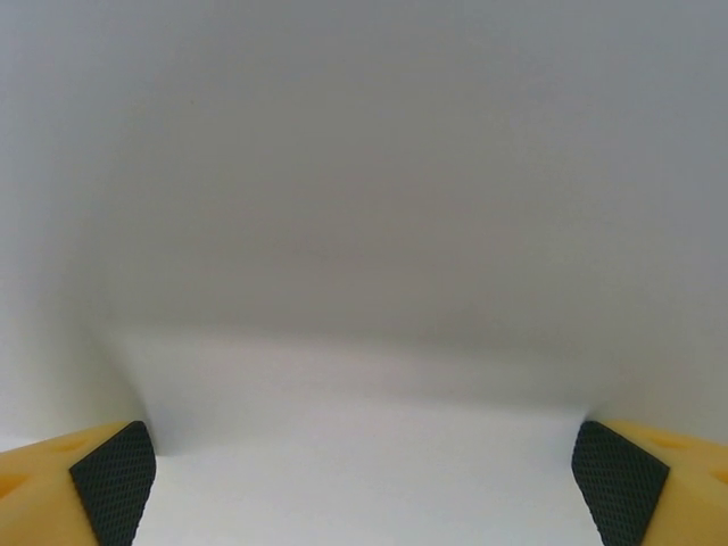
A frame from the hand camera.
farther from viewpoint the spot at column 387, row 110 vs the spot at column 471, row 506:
the spot at column 471, row 506
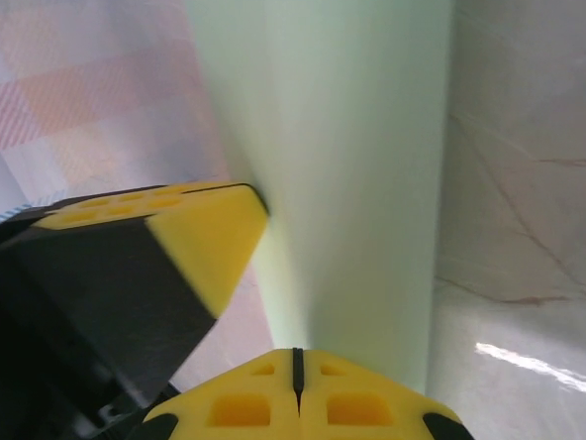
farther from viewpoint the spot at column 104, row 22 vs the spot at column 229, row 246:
the spot at column 104, row 22
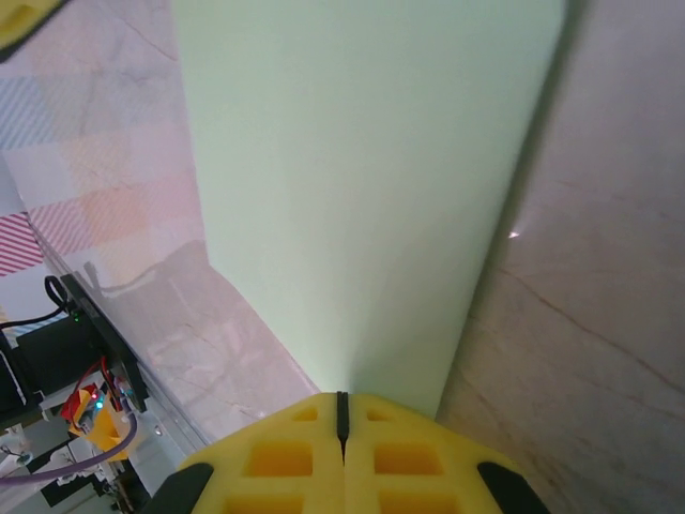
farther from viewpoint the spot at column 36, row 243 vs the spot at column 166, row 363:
the spot at column 36, row 243
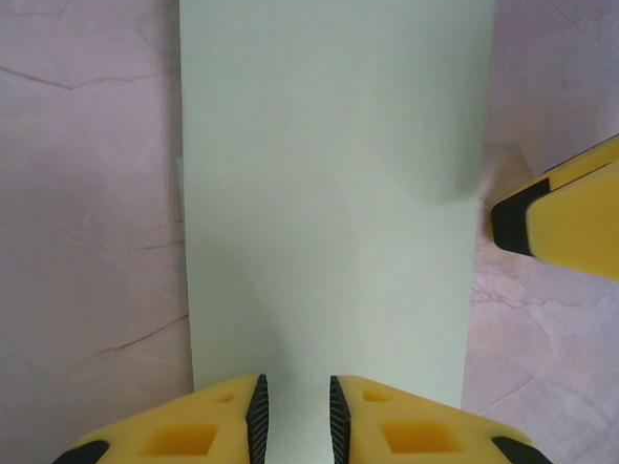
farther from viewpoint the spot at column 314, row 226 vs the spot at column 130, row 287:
the spot at column 314, row 226
